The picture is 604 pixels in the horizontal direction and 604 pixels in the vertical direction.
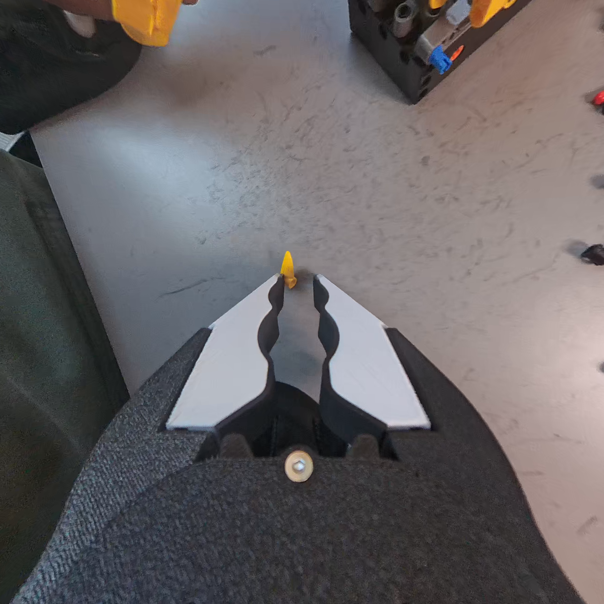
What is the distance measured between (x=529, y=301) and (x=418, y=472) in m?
0.126

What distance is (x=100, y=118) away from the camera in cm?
18.8

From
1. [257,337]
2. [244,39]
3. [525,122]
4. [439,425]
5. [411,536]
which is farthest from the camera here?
[244,39]

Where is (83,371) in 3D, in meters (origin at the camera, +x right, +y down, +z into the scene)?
(-0.149, 0.047, 0.172)

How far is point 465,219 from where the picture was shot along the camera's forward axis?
0.436 feet

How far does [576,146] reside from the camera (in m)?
0.118

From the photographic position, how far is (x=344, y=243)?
0.151 meters

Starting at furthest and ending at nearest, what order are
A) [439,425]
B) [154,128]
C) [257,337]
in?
[154,128]
[257,337]
[439,425]

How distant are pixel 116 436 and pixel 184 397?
0.016 m

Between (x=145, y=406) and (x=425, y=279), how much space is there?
0.138 metres

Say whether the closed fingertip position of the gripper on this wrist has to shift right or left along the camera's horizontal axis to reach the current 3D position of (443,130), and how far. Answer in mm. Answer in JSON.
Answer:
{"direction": "right", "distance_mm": 74}

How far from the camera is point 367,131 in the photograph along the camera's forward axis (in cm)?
14.1

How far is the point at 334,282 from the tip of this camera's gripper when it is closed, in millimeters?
20

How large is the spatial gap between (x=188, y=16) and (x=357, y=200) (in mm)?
161

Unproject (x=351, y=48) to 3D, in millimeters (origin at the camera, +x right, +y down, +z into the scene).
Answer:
(27, -139, 139)

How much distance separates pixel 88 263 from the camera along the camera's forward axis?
0.205 m

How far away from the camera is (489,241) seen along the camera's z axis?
0.430 ft

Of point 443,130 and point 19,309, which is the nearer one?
point 443,130

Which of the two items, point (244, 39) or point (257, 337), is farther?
point (244, 39)

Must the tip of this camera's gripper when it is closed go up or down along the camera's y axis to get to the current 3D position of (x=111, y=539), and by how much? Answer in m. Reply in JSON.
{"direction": "down", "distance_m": 0.054}

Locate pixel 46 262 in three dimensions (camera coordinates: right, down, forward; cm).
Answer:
(-17.8, -2.8, 17.7)

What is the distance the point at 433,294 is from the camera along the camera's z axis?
14.1cm

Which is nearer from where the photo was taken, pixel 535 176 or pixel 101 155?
pixel 535 176

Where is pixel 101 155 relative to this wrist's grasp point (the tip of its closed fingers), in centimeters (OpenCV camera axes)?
(-15.1, -9.6, 3.8)

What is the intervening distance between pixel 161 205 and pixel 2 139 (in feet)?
0.980

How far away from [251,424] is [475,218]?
0.143 meters

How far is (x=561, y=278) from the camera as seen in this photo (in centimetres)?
12.4
